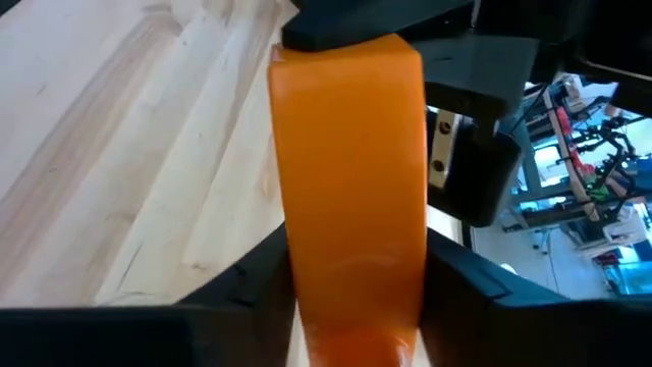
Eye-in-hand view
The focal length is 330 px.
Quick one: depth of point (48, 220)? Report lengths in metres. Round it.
~0.22 m.
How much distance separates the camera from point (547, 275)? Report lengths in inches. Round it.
~145 in.
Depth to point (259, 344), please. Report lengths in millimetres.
~61 mm.
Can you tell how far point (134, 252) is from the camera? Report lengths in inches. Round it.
~10 in.
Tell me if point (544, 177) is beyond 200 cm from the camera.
Yes.
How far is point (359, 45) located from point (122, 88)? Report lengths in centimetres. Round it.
~28 cm.
